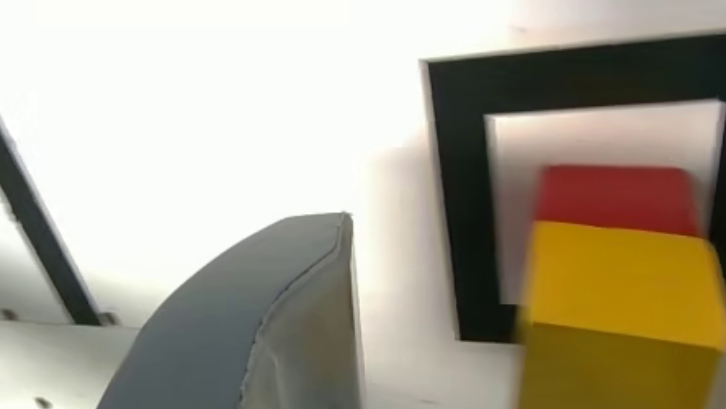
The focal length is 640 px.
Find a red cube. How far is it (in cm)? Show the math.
Position in the image: (612, 195)
Opposite edges: (536, 186), (695, 203)
Size in pixels = sqrt((695 - 536)^2 + (203 - 186)^2) = 160 px
Real size: about 4.1 cm
Depth = focal length * real size / size in pixels = 640 * 4.1 / 160 = 16.4 cm
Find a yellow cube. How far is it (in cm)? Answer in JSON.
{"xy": [618, 360], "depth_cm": 12.9}
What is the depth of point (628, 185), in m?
0.18
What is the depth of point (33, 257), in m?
0.29
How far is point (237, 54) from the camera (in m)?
0.20
